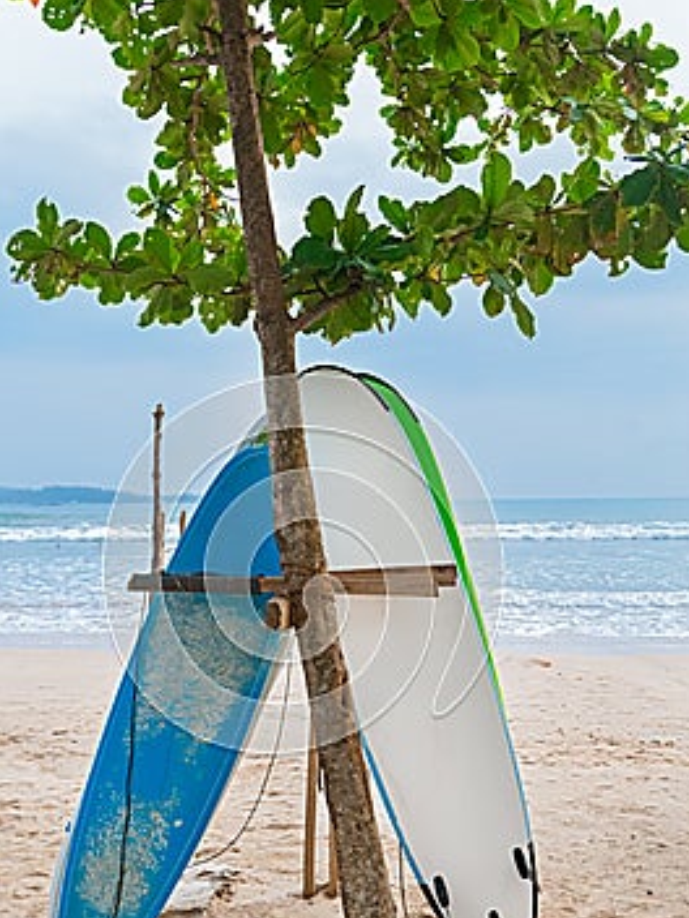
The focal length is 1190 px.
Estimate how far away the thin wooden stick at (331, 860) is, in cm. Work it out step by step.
Edge pixels: (331, 821), (331, 898)
Physical size ≈ 21.4 cm
Size in the image = 898 − 821 = 77 px
Distance from the camera = focal length × physical size ÷ size in the image = 1190 × 21.4 ÷ 77 = 330.7 cm
